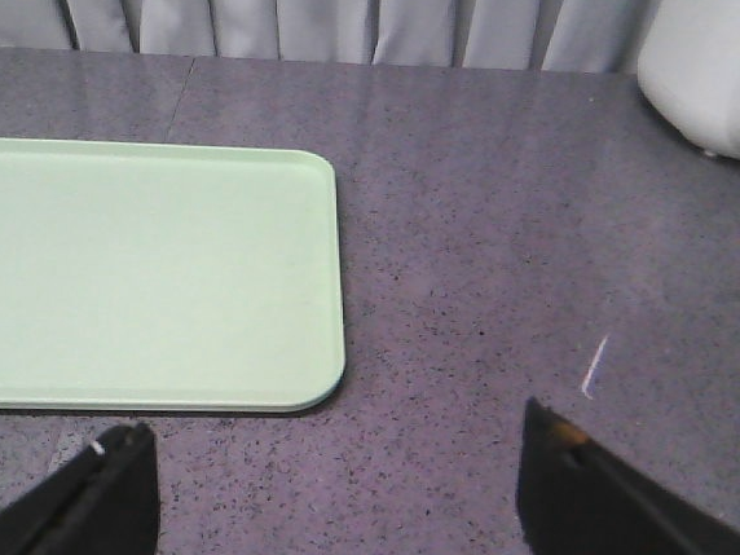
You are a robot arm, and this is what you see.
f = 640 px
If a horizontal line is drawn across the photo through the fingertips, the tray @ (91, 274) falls above it.
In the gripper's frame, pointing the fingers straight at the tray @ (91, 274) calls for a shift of 15.4cm to the left and 6.4cm down.
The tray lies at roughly 41.2cm from the camera.
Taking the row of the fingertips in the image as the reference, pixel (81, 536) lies below it.
